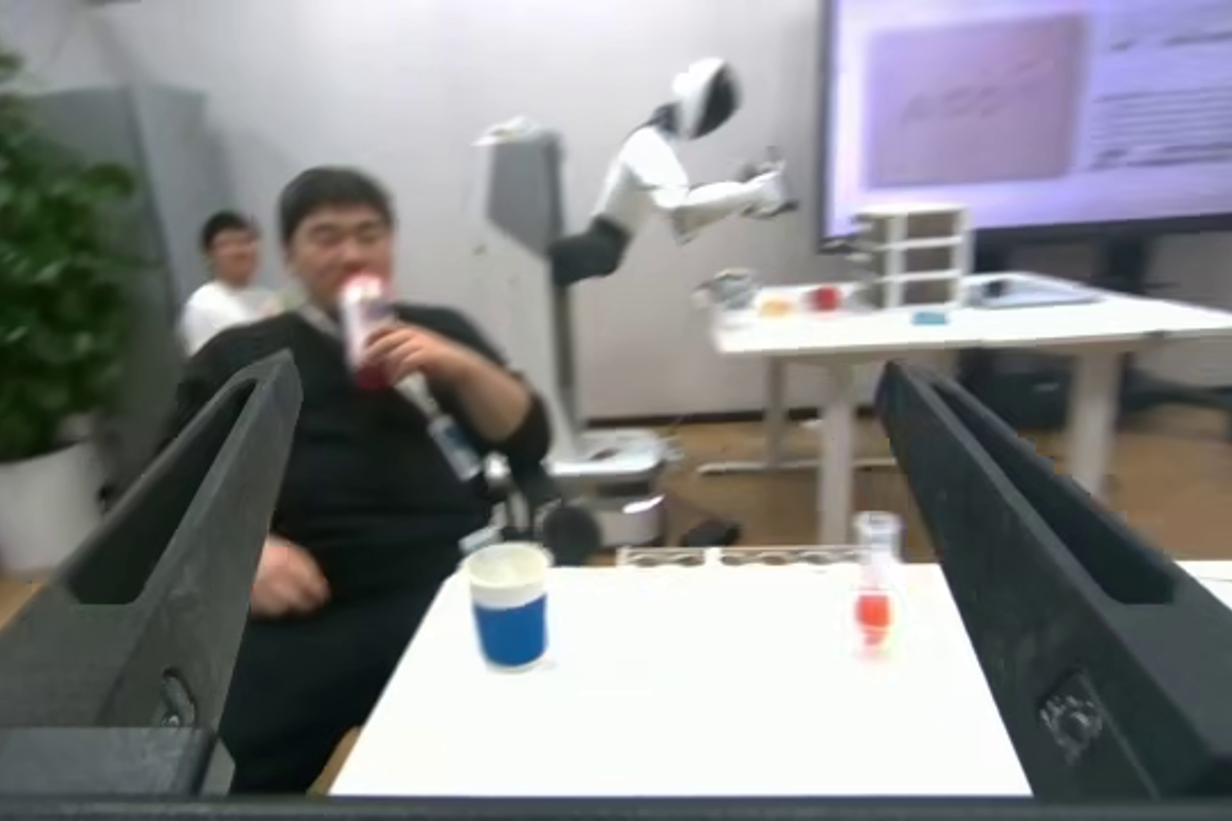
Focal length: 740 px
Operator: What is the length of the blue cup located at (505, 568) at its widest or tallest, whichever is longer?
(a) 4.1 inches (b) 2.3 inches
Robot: (a)
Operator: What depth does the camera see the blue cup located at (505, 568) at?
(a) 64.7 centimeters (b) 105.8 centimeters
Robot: (a)
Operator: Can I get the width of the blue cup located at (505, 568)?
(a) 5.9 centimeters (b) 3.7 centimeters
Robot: (a)
